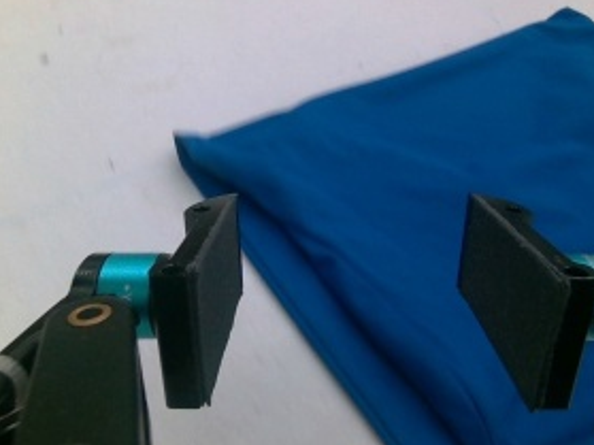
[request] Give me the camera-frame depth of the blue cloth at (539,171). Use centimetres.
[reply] 25.4 centimetres.
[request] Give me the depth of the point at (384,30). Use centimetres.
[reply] 34.2 centimetres.
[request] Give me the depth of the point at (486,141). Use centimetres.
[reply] 26.6 centimetres.
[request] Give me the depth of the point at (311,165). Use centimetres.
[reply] 23.4 centimetres.
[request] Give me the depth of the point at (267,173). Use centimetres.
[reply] 21.7 centimetres.
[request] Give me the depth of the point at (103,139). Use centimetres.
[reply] 23.8 centimetres.
